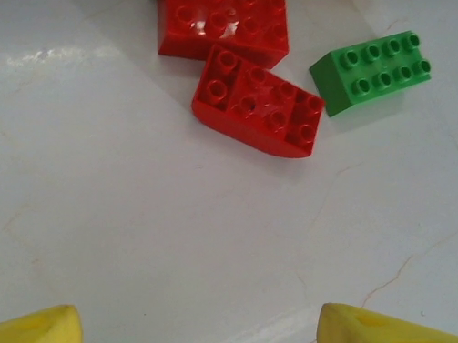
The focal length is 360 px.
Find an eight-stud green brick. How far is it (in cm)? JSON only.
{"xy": [361, 72], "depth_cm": 19.1}
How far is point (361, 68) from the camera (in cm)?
19.2
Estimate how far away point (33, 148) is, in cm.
15.2
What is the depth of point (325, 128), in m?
0.200
